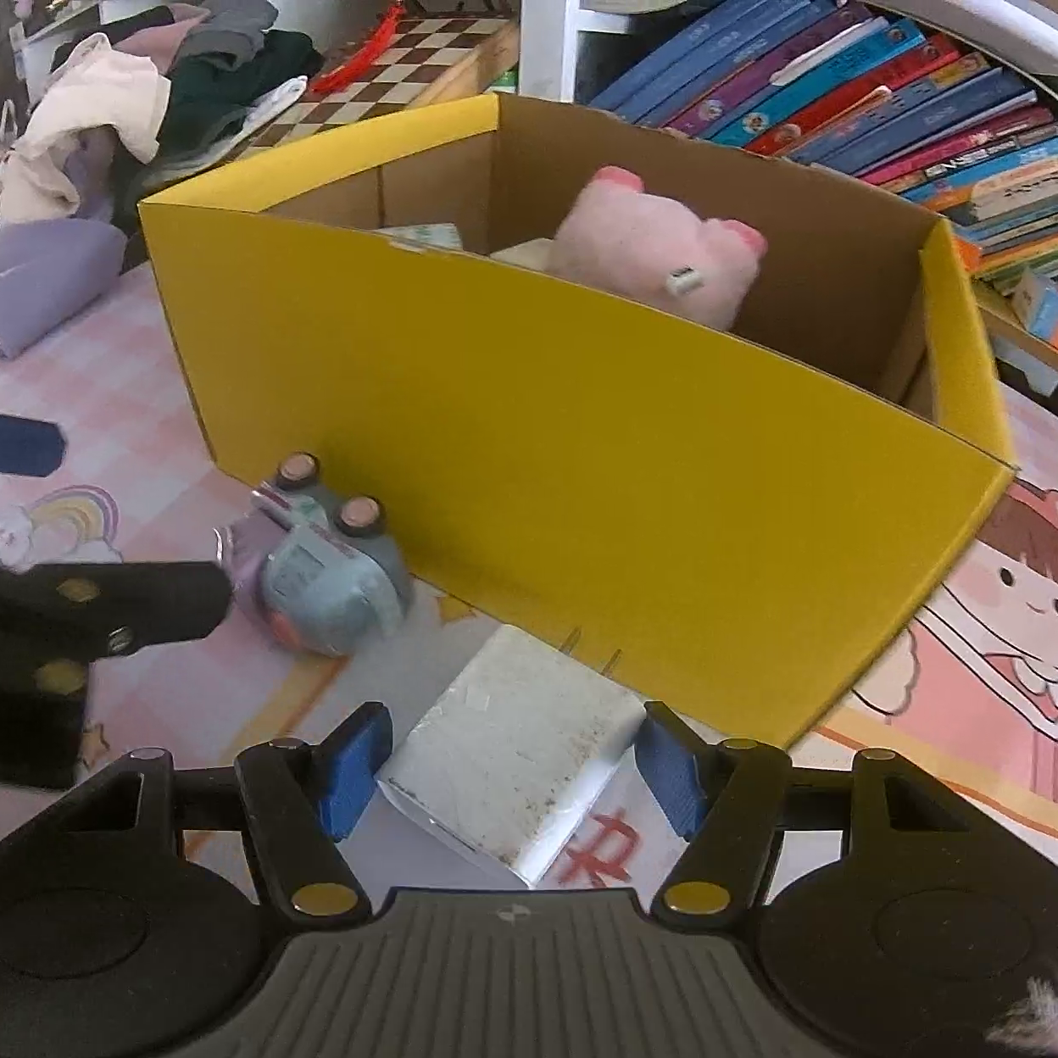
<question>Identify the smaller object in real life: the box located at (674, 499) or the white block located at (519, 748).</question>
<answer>white block</answer>
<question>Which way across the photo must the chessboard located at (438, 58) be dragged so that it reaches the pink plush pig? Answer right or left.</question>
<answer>right</answer>
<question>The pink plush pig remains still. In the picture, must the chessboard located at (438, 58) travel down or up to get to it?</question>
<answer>down</answer>
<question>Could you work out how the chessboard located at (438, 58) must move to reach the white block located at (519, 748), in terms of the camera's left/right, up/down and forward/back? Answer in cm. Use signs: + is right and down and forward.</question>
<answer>(+6.0, +44.9, -26.7)</answer>
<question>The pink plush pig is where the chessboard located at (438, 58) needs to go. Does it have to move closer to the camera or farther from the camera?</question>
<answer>closer</answer>
